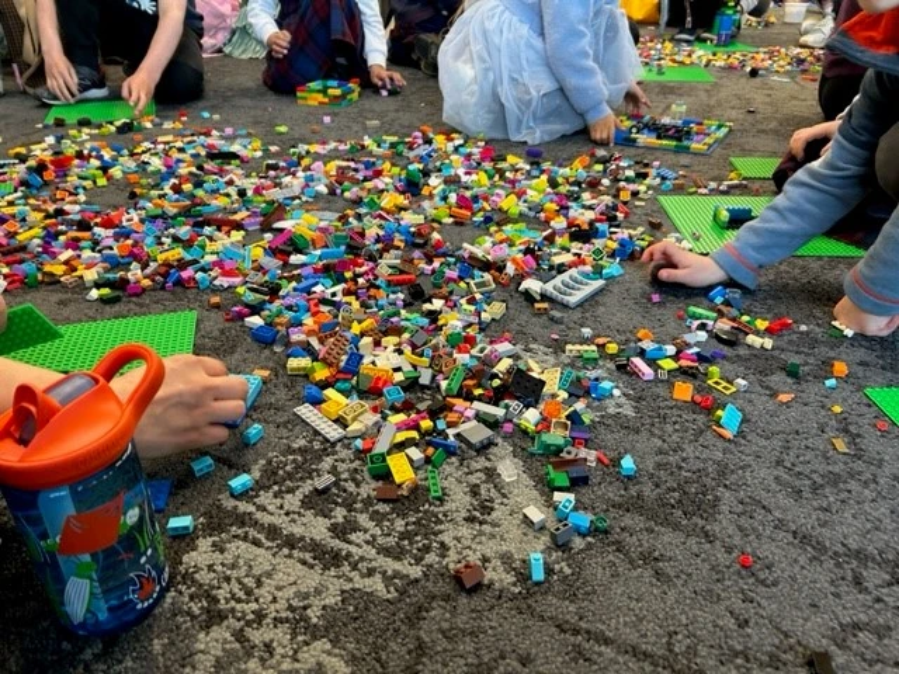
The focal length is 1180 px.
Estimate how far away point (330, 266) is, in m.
1.394
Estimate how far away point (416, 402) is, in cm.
118.5
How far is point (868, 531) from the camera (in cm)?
105.8
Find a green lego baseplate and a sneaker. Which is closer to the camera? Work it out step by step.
Green lego baseplate: at (718, 236), depth ≈ 149.7 cm
Sneaker: at (84, 87), depth ≈ 208.7 cm
Depths: 149.7 < 208.7
Closer: green lego baseplate
